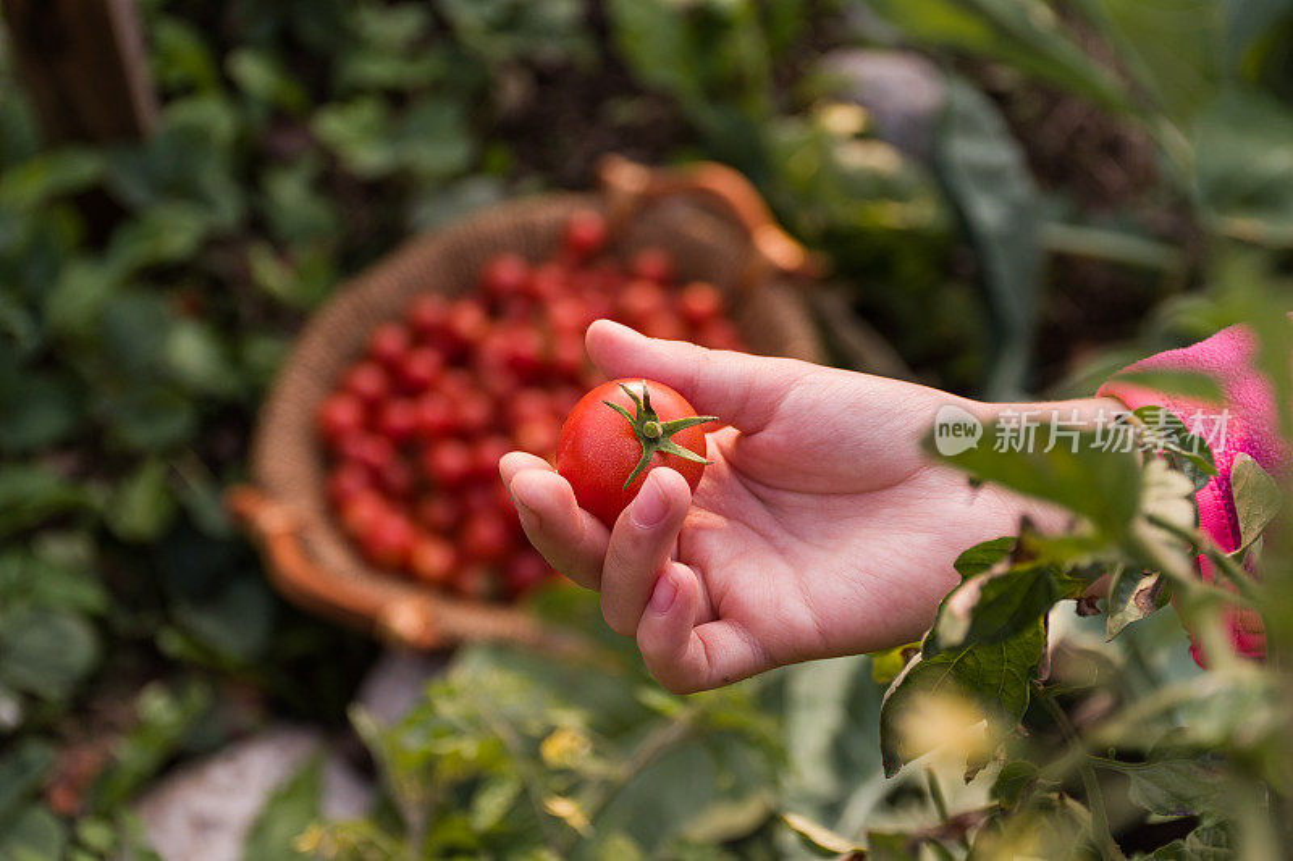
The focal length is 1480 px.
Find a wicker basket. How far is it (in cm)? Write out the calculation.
Position in the image: (451, 264)
Endpoints: (262, 550), (742, 181)
Apparent size = √((742 − 262)² + (550 − 181)²) = 605 px
Physical size ≈ 30.1 cm
Distance from the camera = focal length × physical size ÷ apparent size = 1480 × 30.1 ÷ 605 = 73.6 cm
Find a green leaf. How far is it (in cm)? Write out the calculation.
Position in the image: (996, 223)
Endpoints: (964, 81), (1022, 388)
Apparent size = √((1022 − 964)² + (388 − 81)²) = 312 px
Physical size ≈ 15.1 cm
Distance from the camera = focal length × physical size ÷ apparent size = 1480 × 15.1 ÷ 312 = 71.6 cm
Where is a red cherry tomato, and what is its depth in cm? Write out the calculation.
Position in the image: (626, 443)
Endpoints: (564, 477), (690, 406)
Apparent size = √((690 − 564)² + (477 − 406)²) = 145 px
Physical size ≈ 4.0 cm
Distance from the camera = focal length × physical size ÷ apparent size = 1480 × 4.0 ÷ 145 = 40.8 cm
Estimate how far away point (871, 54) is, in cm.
86.7
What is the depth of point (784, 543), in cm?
42.6
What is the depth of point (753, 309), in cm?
73.8
